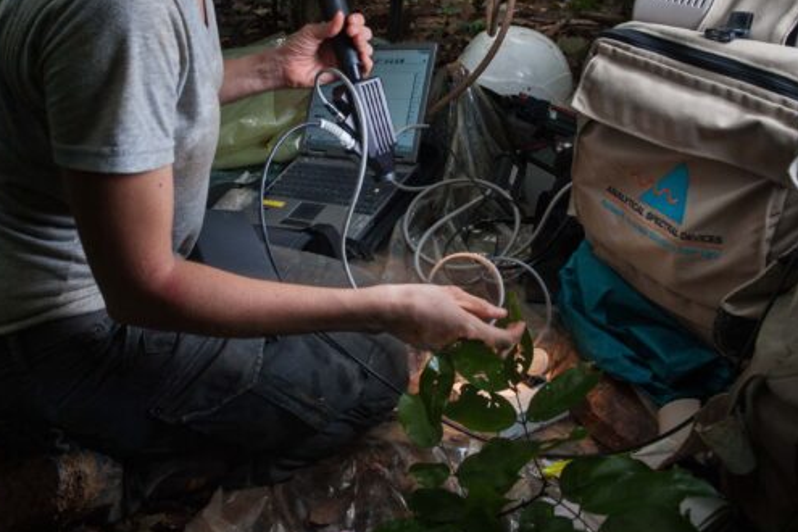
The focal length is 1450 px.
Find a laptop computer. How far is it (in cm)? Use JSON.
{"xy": [340, 168], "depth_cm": 255.2}
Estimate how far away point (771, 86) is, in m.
1.846
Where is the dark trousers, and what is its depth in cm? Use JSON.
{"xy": [187, 390], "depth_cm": 191.8}
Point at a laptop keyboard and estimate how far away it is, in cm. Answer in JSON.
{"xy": [329, 186], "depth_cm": 250.8}
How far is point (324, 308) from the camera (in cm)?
173.4
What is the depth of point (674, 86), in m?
1.948
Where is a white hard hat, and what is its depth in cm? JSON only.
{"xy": [523, 65], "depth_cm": 259.1}
